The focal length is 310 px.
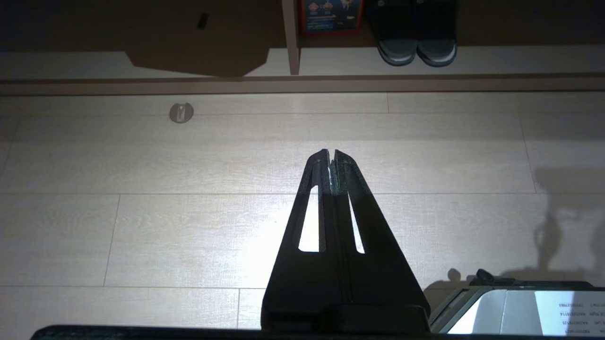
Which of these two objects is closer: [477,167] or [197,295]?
[197,295]

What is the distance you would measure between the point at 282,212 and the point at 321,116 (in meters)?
0.244

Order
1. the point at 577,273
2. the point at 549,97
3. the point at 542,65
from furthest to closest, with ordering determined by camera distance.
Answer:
1. the point at 549,97
2. the point at 542,65
3. the point at 577,273

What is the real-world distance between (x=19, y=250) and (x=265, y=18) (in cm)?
75.0

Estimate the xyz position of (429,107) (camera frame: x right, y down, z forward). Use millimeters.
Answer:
(298, -152, 730)

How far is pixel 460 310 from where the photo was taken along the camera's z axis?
396mm

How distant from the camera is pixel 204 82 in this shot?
701mm

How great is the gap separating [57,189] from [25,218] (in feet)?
0.287

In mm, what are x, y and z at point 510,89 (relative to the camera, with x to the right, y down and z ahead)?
(485, -195, 723)

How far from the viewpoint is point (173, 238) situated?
2.158 ft

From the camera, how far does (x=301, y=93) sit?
74.7cm

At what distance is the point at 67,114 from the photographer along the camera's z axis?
2.445ft

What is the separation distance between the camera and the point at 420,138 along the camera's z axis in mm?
710

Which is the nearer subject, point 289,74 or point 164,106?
point 289,74

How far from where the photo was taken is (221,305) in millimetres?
618

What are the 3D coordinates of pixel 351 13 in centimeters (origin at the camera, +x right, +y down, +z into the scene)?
(10.0, -33.2, 64.6)

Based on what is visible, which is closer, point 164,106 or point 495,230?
point 495,230

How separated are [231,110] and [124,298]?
46.6 centimetres

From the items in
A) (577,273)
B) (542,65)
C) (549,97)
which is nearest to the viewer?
(577,273)

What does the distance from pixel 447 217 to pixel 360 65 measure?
380 mm

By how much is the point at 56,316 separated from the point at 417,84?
91.8cm

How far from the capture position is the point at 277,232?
2.157 ft

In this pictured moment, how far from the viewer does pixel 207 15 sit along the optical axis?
0.726m
